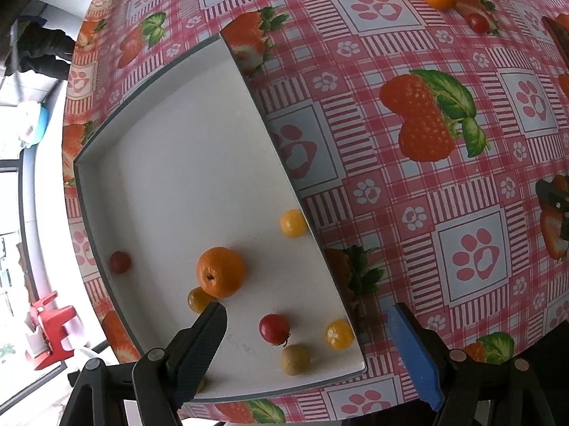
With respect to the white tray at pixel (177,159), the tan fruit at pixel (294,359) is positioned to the right in the frame.
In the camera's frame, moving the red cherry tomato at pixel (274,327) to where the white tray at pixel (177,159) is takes 4 inches left, 6 inches up and 0 inches forward.
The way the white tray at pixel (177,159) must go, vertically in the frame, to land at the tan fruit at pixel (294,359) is down.
